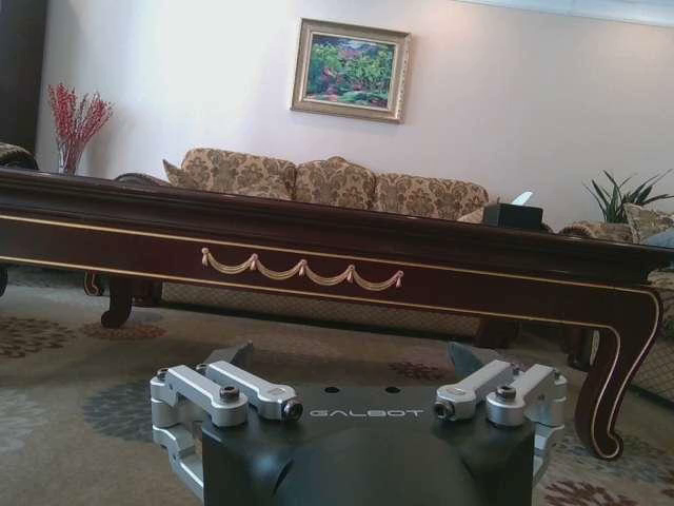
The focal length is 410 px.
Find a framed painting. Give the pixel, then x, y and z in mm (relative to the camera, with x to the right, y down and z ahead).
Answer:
(350, 71), at (141, -1356, 2989)

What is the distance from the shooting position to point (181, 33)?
2970 mm

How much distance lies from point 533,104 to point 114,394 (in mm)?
3209

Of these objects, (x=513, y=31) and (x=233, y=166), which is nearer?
(x=233, y=166)

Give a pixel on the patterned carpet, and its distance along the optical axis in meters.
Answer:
[63, 401], 0.945 meters

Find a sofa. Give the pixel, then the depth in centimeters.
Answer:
[317,185], 271.9 centimeters

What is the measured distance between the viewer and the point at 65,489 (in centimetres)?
64.5

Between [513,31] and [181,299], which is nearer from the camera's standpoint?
[181,299]

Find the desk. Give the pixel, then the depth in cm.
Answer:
(317, 226), 91.7 cm

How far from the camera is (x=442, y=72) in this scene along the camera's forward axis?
3005mm

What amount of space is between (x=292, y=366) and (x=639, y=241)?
4.943 ft

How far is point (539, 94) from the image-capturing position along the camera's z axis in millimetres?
3017

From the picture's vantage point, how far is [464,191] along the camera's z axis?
8.928 feet

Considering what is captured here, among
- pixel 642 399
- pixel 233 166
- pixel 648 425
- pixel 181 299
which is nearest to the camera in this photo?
pixel 648 425

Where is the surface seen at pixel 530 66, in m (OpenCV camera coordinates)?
(1.474, -1.407, 3.012)

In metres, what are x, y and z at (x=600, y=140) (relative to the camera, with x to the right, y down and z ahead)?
(2.006, -0.866, 3.026)

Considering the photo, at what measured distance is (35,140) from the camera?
294.8cm

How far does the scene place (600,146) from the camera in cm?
302.7

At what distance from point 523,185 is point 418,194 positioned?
2.908 ft

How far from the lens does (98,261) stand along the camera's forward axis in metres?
0.925

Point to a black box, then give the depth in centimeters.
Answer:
(513, 214), 111.5 centimeters

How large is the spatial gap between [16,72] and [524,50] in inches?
139.47
